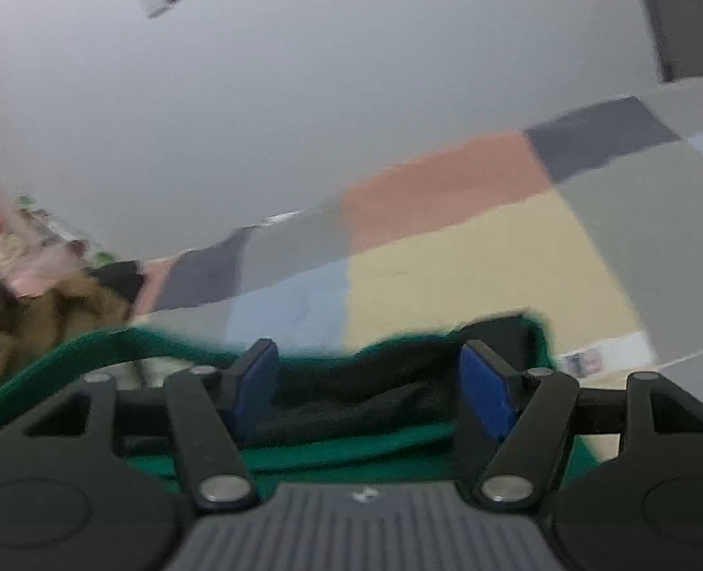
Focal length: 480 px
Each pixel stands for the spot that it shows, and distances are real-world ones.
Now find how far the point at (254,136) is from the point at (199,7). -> Best guess: 0.50 m.
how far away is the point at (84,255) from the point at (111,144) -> I'd say 0.48 m.
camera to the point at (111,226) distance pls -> Somewhere near 1.82 m.
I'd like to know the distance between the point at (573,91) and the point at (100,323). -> roughly 1.55 m
